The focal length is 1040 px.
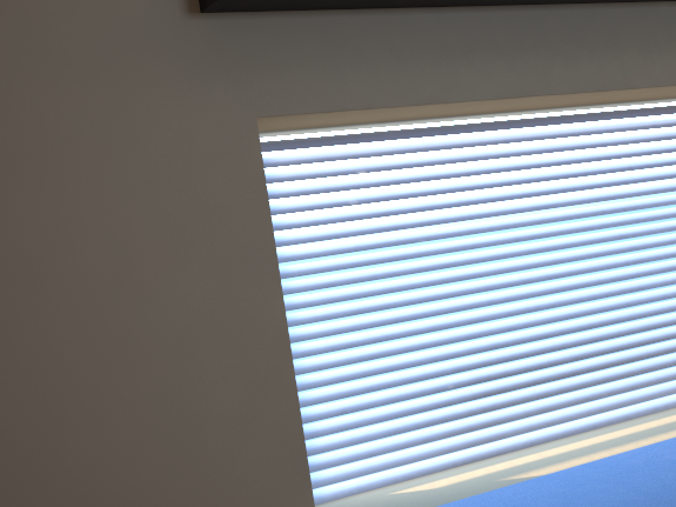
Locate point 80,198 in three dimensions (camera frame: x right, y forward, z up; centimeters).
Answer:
(-80, 319, 17)

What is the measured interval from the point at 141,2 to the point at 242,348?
1.18 m

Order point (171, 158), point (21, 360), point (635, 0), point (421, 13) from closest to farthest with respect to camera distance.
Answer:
1. point (21, 360)
2. point (171, 158)
3. point (421, 13)
4. point (635, 0)

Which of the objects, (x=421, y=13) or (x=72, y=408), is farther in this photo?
(x=421, y=13)

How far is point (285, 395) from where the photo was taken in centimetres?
348

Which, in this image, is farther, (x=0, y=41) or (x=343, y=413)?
(x=343, y=413)

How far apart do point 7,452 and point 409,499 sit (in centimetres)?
146

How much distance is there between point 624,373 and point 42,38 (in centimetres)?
290

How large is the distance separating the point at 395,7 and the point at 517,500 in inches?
70.3

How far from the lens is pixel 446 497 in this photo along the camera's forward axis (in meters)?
3.73

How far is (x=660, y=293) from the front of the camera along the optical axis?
4.83 metres

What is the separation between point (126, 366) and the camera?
3222 millimetres

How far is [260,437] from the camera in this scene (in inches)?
135

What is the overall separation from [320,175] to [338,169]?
9cm

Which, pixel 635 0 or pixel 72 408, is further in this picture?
pixel 635 0

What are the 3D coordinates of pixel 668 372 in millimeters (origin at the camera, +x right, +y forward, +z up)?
(1489, 4821, -534)

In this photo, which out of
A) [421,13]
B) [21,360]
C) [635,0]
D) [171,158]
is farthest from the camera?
[635,0]

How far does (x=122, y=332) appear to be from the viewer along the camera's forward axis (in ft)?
10.6

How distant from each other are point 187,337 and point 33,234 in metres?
0.59

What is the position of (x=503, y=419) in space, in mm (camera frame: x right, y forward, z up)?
(675, 4334, -675)

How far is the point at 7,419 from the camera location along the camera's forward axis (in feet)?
9.96

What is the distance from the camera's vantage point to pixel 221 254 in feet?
11.2

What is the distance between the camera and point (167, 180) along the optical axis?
3.33 m
